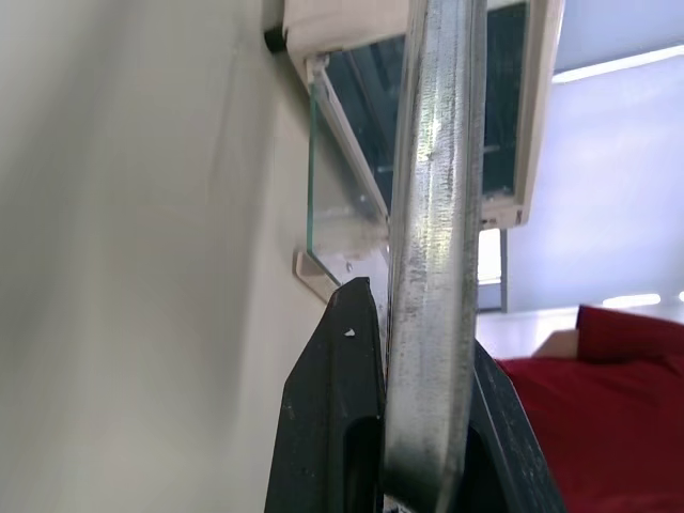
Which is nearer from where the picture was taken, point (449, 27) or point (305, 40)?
point (449, 27)

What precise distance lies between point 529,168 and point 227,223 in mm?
307

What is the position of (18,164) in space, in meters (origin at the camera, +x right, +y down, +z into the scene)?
(-0.092, -0.027, 0.119)

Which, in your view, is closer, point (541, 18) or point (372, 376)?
point (372, 376)

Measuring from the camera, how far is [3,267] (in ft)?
0.367

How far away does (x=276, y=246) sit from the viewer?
271mm

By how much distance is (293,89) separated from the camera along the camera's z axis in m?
0.340

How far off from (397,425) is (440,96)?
0.159ft

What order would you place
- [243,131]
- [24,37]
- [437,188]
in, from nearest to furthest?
[437,188], [24,37], [243,131]

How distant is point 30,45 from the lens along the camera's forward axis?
0.126 m

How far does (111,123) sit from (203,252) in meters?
0.068

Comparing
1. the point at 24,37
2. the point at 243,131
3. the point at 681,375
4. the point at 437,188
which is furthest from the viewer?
the point at 681,375

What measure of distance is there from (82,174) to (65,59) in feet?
0.126

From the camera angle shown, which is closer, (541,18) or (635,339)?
(541,18)

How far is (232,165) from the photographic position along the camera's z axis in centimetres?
23.4

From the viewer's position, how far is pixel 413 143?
64 mm

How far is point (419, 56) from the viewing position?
0.222 feet

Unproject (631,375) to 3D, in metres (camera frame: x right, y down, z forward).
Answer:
(0.634, 0.259, 0.912)

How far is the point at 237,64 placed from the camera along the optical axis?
0.255 metres

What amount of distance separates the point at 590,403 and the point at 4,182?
1056mm

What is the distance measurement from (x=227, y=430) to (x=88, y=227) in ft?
0.369

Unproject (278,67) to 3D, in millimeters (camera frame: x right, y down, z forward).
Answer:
(-48, -144, 316)

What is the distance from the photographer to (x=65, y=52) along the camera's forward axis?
0.452 ft
